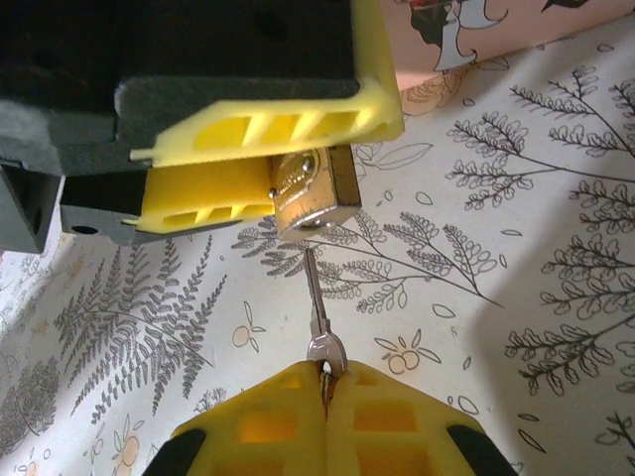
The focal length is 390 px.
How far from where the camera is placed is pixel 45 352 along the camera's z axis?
23.5cm

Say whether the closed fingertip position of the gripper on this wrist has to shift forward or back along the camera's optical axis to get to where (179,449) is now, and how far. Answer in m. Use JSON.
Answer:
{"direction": "back", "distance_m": 0.035}

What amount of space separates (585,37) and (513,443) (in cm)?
11.4

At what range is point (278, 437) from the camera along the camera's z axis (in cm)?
7.2

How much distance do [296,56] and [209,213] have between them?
0.055 m

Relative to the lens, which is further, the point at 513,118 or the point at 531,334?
the point at 513,118

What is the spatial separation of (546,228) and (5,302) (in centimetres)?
39.2

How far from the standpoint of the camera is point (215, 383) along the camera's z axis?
0.460 ft

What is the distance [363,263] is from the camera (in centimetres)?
12.5

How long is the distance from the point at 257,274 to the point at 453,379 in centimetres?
8.4

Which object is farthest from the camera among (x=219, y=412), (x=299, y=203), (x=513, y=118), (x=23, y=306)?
(x=23, y=306)

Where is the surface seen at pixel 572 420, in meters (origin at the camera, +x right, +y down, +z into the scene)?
(0.051, 0.037, 0.078)

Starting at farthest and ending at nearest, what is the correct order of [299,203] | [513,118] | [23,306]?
[23,306] → [513,118] → [299,203]

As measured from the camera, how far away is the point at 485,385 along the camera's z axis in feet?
0.295

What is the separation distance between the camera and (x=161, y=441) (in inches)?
5.66

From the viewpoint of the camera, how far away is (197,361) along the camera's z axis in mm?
151

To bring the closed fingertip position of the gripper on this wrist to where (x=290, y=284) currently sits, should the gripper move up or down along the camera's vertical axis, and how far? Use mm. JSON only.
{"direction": "up", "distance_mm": 19}

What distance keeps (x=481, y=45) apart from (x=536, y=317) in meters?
0.088

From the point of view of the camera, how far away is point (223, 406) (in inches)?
2.80

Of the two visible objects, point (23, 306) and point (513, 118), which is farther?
point (23, 306)

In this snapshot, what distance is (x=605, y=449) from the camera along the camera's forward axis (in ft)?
0.241

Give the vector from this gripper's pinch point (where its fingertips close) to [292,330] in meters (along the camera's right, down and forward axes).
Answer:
(-0.011, -0.004, 0.037)

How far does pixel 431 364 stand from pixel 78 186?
0.092m

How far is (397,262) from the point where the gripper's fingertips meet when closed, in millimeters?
43

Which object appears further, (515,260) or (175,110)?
(515,260)

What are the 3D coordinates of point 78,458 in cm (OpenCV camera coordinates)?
(-10.7, 9.8, 16.9)

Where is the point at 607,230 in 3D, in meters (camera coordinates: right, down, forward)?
(0.067, -0.002, 0.089)
